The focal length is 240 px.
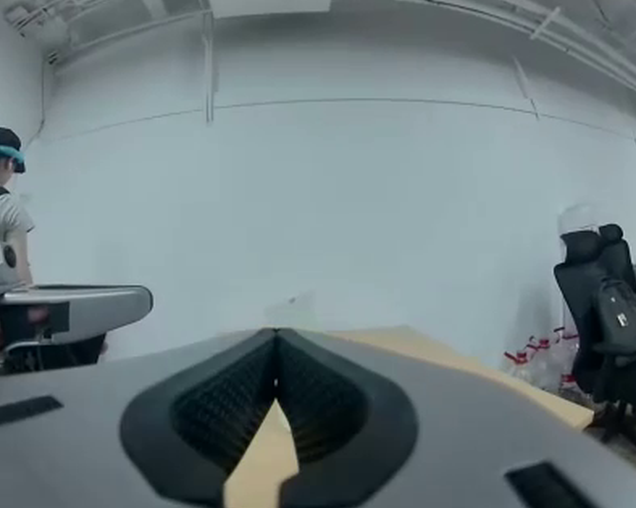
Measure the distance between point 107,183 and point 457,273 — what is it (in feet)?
7.646

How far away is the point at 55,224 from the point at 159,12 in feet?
6.450

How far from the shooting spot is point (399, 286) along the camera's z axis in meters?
1.388

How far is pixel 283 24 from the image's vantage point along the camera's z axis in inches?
54.63

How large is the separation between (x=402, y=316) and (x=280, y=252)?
77.3 cm

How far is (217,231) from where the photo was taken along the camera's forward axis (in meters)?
1.298

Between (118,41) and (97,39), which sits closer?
(97,39)

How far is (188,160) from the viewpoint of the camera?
4.225 feet

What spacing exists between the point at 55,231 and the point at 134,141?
92.7 centimetres

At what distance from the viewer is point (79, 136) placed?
119.1cm

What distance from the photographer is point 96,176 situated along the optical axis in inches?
47.72

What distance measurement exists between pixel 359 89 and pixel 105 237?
6.473 feet

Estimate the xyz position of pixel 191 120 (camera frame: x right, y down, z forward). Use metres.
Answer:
(-0.819, -0.865, 1.293)

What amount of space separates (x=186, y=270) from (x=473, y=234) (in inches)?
68.61

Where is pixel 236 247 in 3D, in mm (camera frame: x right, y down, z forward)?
(-449, -27, 1308)

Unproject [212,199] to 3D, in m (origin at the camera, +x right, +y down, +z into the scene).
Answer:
(-0.612, -0.308, 1.300)

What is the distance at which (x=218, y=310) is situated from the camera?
128.9 cm

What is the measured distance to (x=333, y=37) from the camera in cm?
142.2

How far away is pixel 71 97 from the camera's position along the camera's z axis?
1.167 meters
